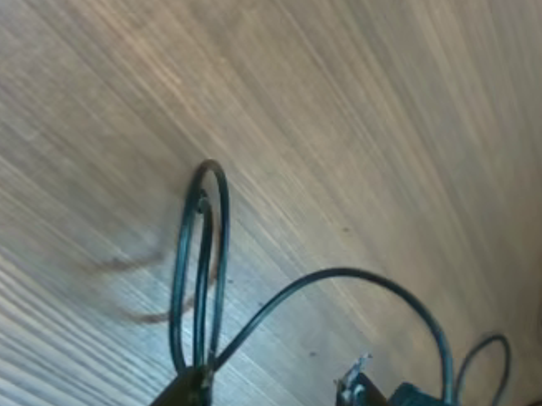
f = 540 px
* **point (285,212) camera distance (mm):** 397
* **lens-to-point (324,141) distance (mm):** 404
* **closer: point (55,274) or point (498,171):** point (55,274)
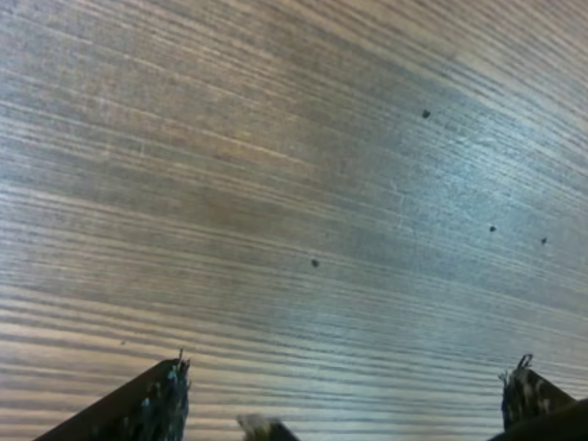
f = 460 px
* **point (489,409) camera distance (mm):** 272
* **lens-to-point (207,417) distance (mm):** 215
* **closer: point (570,112) or point (376,412):** point (570,112)
